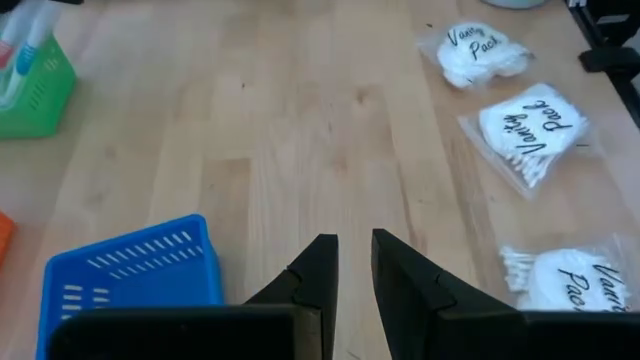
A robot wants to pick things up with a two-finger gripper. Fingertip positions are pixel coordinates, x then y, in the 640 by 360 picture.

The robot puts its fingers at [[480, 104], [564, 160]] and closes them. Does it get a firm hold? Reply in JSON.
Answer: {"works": true}

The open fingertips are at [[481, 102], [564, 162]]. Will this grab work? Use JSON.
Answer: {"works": true}

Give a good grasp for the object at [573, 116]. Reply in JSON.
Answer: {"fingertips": [[478, 105], [565, 161]]}

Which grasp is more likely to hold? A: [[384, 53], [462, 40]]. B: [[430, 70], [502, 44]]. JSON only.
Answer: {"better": "B", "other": "finger_hits_object"}

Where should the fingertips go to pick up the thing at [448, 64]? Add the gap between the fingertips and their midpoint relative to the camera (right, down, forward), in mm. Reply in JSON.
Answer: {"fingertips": [[439, 38], [478, 91]], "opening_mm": 83, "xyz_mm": [143, -127, 340]}

